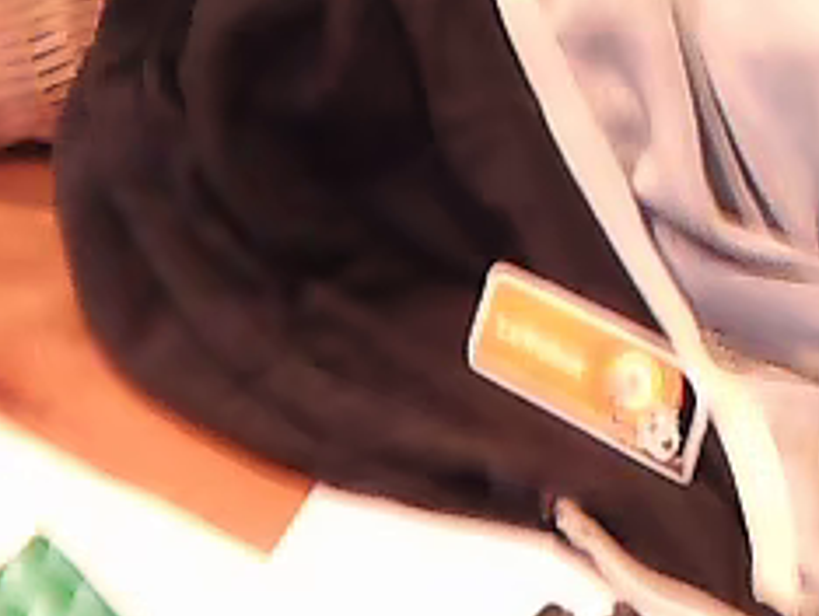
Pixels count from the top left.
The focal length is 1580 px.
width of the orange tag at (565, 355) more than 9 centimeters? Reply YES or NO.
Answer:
NO
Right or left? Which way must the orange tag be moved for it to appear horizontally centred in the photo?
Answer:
left
